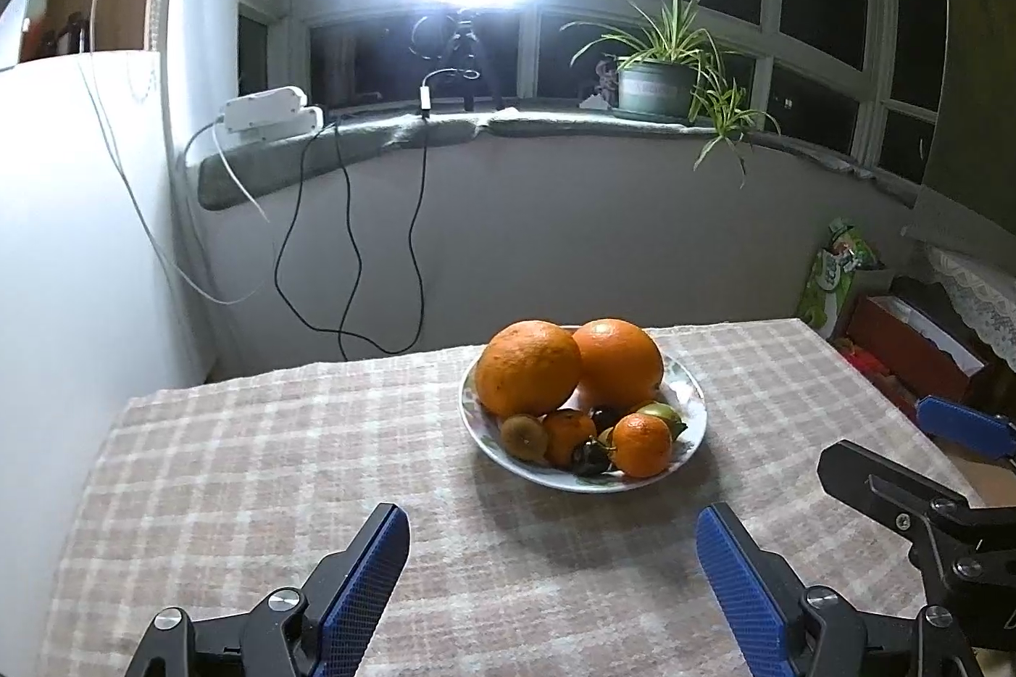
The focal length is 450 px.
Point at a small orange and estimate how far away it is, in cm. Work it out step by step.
Location: (643, 446)
Opposite edges: (642, 414), (642, 477)
Size in pixels = 477 - 414 = 63 px
Real size ≈ 3.6 cm
Distance from the camera = focal length × real size / size in pixels = 450 × 3.6 / 63 = 25.7 cm
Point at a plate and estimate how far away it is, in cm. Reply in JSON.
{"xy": [680, 390], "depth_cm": 33.4}
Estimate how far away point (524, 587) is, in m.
0.231
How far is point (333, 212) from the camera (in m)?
0.519
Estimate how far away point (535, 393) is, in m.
0.275
